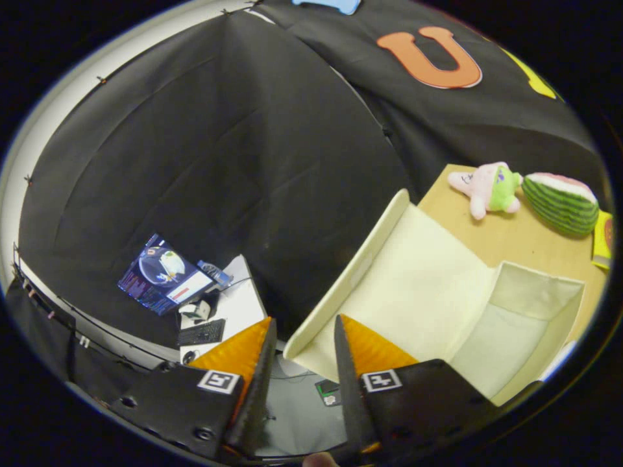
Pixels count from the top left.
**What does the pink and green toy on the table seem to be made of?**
It seems to be made of soft plush fabric.

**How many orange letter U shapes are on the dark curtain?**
Just one

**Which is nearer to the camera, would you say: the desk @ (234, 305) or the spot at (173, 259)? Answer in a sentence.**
Checking the desk @ (234, 305) against the spot at (173, 259), the one with less depth is the spot at (173, 259).

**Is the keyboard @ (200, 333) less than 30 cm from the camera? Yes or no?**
No

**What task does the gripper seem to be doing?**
Opening or closing a box

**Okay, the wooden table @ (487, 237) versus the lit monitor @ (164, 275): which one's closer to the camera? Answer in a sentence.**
Comparing the wooden table @ (487, 237) with the lit monitor @ (164, 275), the nearer to the camera is the wooden table.

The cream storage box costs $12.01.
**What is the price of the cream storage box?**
The cream storage box costs $12.01.

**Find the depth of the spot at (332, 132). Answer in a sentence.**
In camera coordinates, the spot at (332, 132) has a depth of 80.8 cm.

